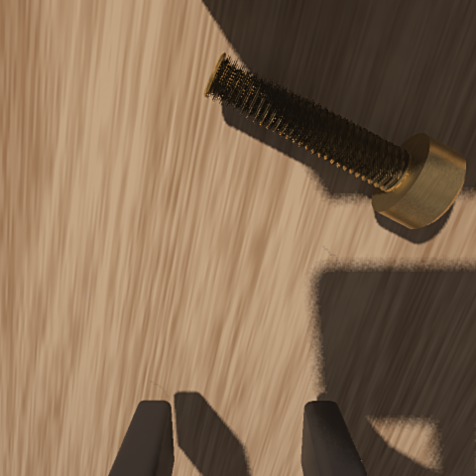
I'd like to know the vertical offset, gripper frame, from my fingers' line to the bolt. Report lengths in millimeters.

up: 74 millimetres

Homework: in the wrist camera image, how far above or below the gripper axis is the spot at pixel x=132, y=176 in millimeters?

up: 66 millimetres

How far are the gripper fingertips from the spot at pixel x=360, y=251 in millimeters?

approximately 58 millimetres

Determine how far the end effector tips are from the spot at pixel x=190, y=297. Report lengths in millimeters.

approximately 38 millimetres

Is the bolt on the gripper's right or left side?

right

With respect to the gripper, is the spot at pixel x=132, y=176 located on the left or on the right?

left

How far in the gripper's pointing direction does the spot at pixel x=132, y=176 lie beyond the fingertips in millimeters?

approximately 14 millimetres

